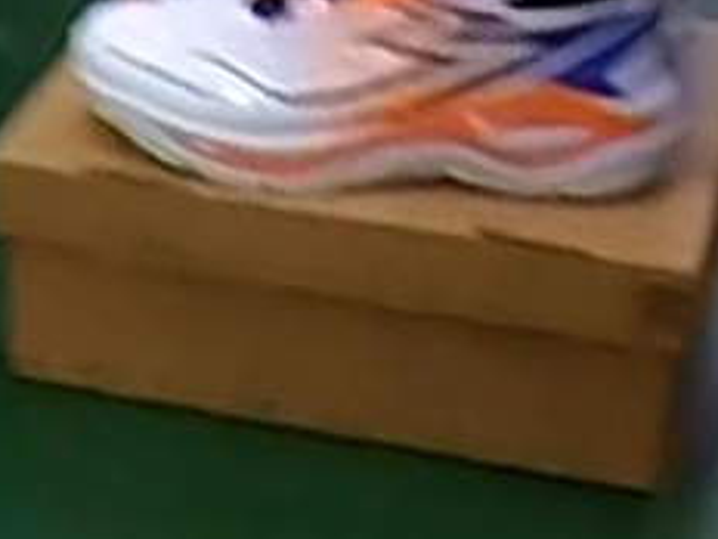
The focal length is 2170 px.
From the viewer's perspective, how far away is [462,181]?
36.70 inches

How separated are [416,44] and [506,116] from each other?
49 millimetres

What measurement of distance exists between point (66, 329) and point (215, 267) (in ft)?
0.28

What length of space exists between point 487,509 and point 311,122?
188 mm

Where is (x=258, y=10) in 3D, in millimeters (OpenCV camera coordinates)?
(-43, -111, 939)

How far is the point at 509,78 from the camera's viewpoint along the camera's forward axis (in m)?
0.92

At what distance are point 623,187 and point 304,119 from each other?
0.458 feet

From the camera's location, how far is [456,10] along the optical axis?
0.91m

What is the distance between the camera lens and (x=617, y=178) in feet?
3.07

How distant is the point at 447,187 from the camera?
3.035ft

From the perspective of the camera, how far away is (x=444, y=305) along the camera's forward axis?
0.92m

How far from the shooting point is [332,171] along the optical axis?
0.93 m

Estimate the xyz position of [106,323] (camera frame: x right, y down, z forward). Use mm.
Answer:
(-114, 24, 980)

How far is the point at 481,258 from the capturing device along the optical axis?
35.37 inches

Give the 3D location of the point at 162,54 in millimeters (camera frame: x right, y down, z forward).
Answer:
(-86, -94, 952)

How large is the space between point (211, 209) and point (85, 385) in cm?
12.2

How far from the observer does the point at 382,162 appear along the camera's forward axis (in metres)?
0.93

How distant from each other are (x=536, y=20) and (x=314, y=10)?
0.09 metres

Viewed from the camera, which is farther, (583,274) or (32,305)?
(32,305)
